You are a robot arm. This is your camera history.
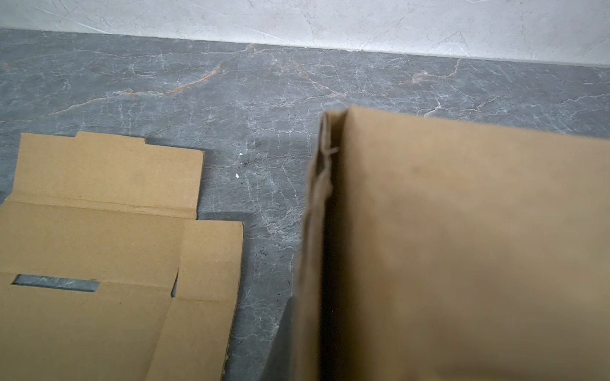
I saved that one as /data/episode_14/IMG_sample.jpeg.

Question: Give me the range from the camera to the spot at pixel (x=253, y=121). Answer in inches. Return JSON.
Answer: {"result_in": 10.4}

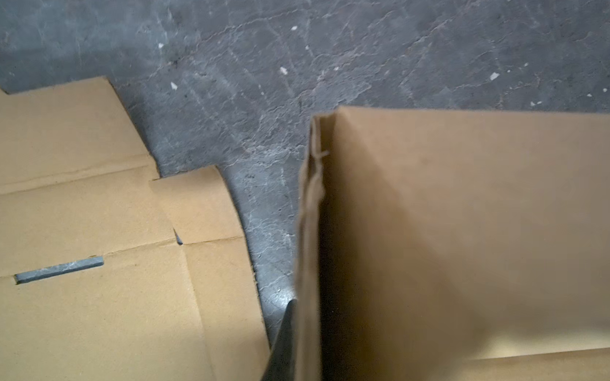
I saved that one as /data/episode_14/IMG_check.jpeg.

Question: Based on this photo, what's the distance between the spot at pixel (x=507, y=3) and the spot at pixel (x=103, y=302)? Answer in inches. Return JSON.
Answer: {"result_in": 13.7}

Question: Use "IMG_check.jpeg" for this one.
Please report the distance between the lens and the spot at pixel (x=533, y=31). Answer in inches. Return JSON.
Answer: {"result_in": 6.7}

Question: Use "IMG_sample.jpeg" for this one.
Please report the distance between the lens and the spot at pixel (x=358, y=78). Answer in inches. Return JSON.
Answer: {"result_in": 12.3}

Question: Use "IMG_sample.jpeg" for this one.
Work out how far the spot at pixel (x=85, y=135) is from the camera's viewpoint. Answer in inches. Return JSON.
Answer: {"result_in": 8.1}

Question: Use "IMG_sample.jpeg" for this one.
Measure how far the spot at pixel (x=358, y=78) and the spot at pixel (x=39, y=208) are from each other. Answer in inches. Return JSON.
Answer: {"result_in": 13.4}

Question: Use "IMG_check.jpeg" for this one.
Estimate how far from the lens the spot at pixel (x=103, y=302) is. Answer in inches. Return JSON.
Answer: {"result_in": 7.1}

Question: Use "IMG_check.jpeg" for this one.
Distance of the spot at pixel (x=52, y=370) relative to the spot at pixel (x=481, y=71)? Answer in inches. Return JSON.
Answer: {"result_in": 14.4}

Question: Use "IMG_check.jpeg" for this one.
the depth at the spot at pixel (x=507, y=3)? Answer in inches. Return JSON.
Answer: {"result_in": 6.5}

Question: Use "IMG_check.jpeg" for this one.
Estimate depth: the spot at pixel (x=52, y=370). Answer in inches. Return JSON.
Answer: {"result_in": 7.3}

